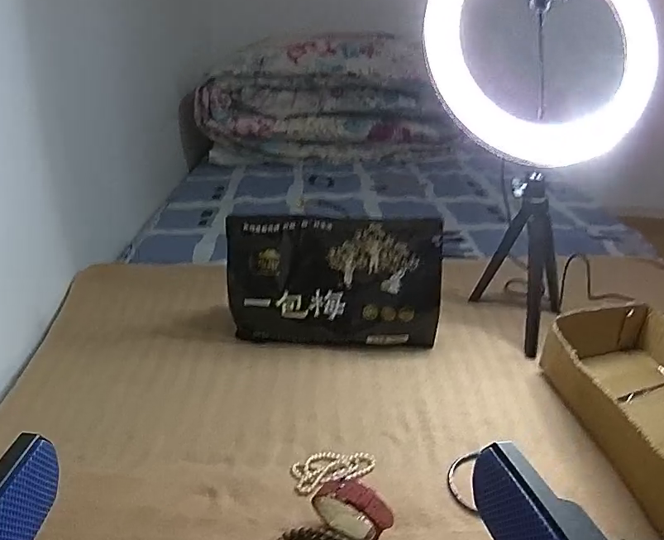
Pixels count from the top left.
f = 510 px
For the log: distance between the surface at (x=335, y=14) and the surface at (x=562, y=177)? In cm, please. 83.5 centimeters
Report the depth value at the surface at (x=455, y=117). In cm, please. 52.3 centimeters
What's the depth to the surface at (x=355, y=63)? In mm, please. 1189 millimeters
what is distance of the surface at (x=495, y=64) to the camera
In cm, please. 49.1 centimeters
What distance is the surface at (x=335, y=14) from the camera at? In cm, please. 146.5 centimeters
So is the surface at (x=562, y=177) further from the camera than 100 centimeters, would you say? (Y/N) Y
